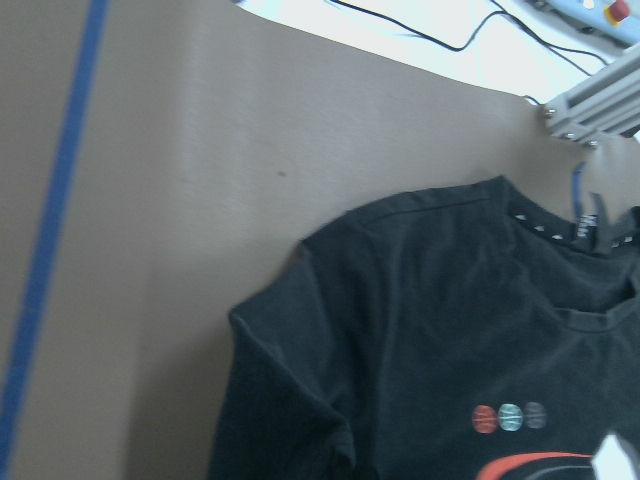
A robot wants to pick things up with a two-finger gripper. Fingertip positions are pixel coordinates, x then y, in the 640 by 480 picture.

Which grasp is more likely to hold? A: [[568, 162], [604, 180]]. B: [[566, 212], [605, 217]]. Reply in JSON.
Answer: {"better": "B", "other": "misses"}

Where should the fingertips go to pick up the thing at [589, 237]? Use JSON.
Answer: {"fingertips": [[561, 224], [614, 228]]}

